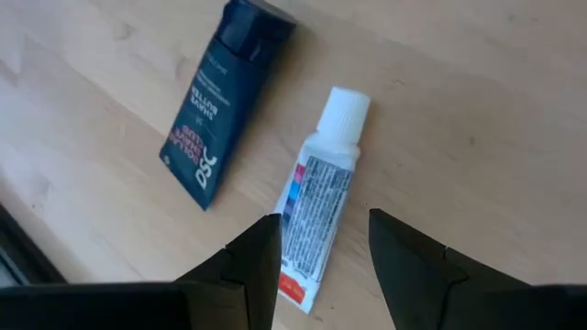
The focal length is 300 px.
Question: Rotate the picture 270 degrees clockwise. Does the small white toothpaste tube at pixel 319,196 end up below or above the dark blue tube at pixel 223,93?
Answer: above

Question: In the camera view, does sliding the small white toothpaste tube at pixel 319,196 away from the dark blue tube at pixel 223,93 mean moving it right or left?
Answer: right

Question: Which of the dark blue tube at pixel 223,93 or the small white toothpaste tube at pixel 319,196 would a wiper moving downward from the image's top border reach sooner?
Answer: the dark blue tube

